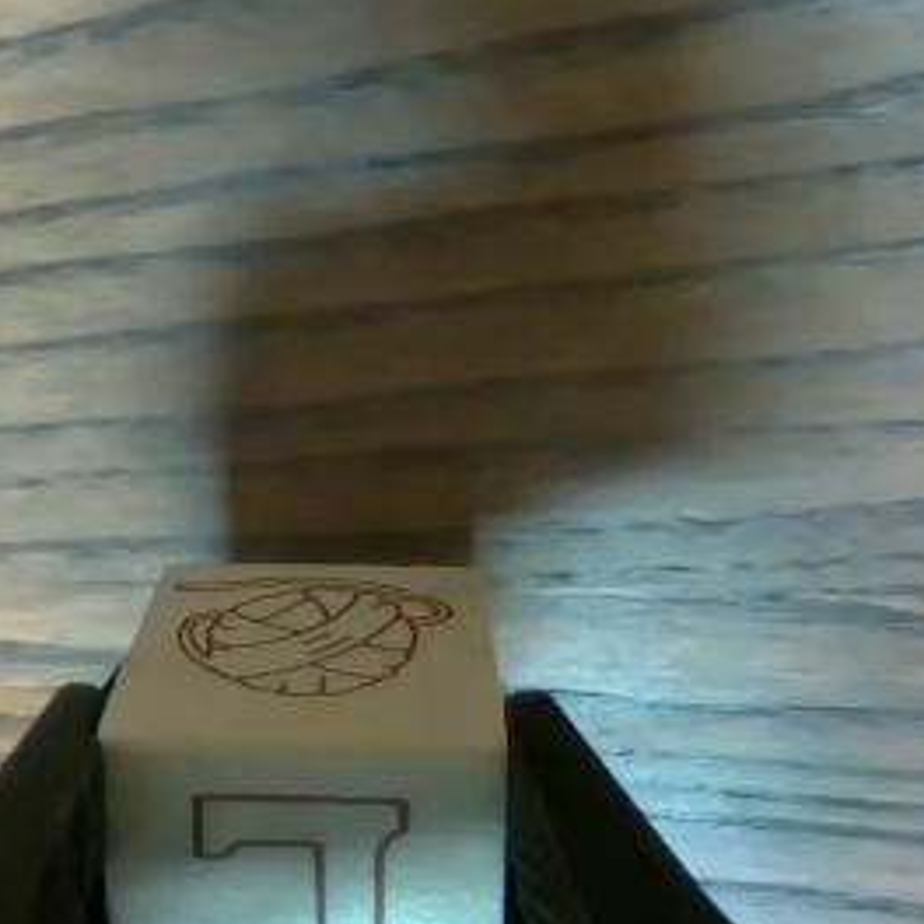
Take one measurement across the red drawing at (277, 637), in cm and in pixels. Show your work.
Real size ≈ 2.0 cm
Edge pixels: (180, 637), (418, 637)
Size in the image = 418 - 180 = 238 px
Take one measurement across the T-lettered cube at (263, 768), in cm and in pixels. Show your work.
Real size ≈ 2.8 cm
Edge pixels: (106, 768), (505, 768)
Size in the image = 505 - 106 = 399 px
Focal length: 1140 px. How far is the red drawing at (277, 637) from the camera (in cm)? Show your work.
Distance = focal length * real size / size in the image = 1140 * 2.0 / 238 = 9.6 cm
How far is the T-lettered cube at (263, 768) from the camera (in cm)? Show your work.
Distance = focal length * real size / size in the image = 1140 * 2.8 / 399 = 8.0 cm
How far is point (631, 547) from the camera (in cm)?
11.4
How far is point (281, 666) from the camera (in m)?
0.090
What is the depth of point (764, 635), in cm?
11.4
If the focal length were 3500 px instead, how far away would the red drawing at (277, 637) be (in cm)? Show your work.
Distance = focal length * real size / size in the image = 3500 * 2.0 / 238 = 29.4 cm
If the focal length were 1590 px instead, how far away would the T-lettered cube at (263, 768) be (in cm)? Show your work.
Distance = focal length * real size / size in the image = 1590 * 2.8 / 399 = 11.2 cm
